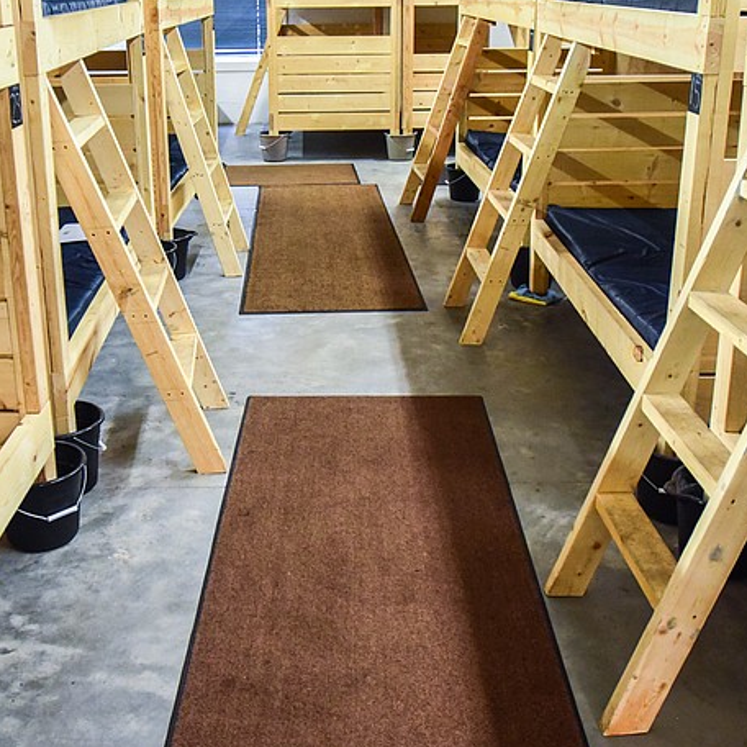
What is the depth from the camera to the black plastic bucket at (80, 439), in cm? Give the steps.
Edge pixels: (100, 406), (85, 489)
Physical size across the line of sight ≈ 24.3 cm
Apparent size = √((100 − 85)² + (489 − 406)²) = 84 px
Focal length ≈ 980 px
Distance = focal length × physical size / apparent size = 980 × 24.3 / 84 = 283.5 cm
